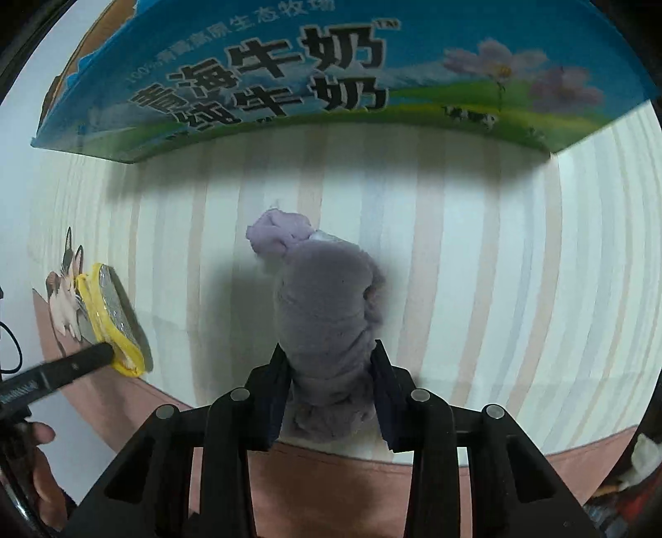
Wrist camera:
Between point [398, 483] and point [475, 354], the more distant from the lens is point [398, 483].
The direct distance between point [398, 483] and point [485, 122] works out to 22.9 cm.
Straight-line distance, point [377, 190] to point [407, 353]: 8.2 cm.
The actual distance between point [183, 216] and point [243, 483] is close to 15.5 cm.
